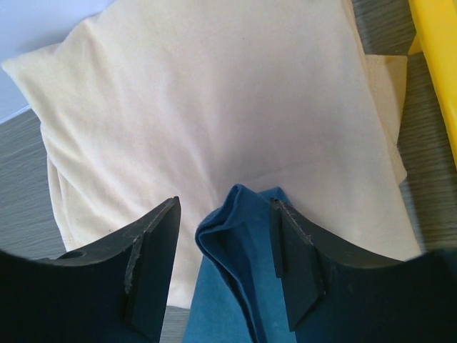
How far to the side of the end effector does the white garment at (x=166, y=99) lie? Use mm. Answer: left by 40 millimetres
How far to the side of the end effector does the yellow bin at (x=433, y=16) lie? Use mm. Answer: right by 94 millimetres
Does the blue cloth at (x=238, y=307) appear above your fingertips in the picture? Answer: no
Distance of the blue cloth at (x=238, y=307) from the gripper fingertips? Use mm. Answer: 74 millimetres
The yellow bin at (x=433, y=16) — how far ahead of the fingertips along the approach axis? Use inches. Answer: 2.0 inches
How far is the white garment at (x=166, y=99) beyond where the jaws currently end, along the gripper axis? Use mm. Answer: 75 millimetres
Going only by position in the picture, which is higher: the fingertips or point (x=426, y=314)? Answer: the fingertips
